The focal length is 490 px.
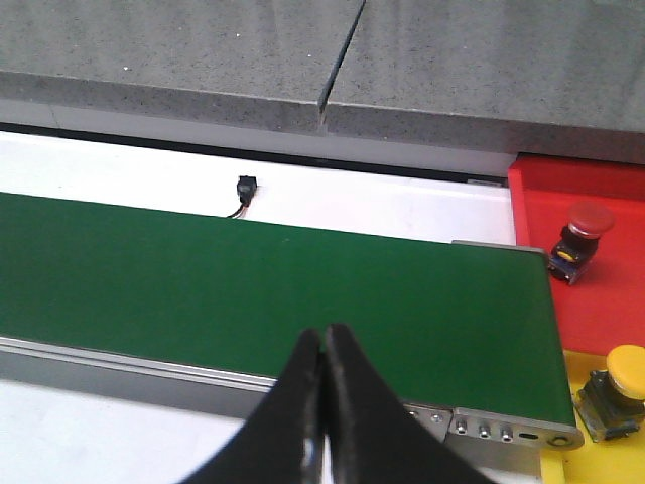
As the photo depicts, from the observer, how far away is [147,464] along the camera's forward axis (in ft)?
1.189

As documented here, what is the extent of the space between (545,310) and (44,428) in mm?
387

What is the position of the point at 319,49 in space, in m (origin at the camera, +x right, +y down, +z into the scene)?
(-0.007, -0.228, 0.622)

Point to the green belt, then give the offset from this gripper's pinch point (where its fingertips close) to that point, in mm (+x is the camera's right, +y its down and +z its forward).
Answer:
[252,281], offset (-59, 8, 272)

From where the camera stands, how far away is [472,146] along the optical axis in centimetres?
53.5

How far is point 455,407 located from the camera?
1.029 ft

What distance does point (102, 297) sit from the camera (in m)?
0.379

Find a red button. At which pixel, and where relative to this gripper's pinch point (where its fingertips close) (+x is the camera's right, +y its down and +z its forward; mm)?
(582, 226), offset (216, -36, 304)

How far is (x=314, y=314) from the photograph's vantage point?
0.367m

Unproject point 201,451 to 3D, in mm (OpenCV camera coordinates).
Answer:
(-93, 163, 369)

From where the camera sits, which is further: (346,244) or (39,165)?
(39,165)

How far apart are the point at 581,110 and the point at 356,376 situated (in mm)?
518

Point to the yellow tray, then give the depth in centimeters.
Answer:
(561,466), 32.7 centimeters

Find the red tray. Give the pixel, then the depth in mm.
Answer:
[534,187], 559 mm

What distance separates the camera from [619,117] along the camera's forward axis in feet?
1.648

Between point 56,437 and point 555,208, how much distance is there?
0.515 m

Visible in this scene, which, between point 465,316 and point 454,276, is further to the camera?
point 454,276

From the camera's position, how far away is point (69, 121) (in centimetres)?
64.1

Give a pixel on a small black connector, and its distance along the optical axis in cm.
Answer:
(246,190), 55.5 cm

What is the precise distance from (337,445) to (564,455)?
342 mm

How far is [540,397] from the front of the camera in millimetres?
319

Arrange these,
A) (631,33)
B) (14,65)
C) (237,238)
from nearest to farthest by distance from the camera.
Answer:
(237,238), (14,65), (631,33)
